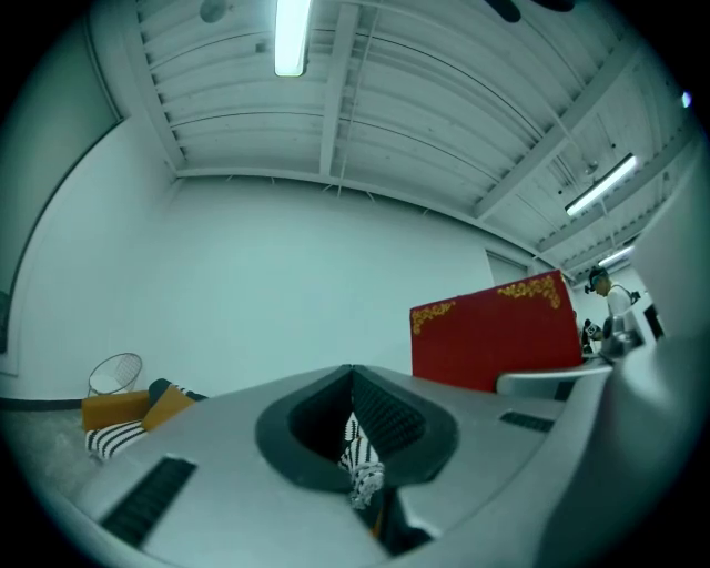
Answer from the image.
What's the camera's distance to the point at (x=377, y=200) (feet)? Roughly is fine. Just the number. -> 6
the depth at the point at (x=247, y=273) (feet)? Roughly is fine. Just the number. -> 4
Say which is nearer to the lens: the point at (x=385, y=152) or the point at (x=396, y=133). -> point at (x=396, y=133)
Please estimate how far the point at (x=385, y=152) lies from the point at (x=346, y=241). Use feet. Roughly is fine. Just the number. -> 3
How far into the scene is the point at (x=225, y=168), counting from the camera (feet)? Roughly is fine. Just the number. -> 4
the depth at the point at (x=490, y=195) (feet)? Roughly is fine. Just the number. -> 5
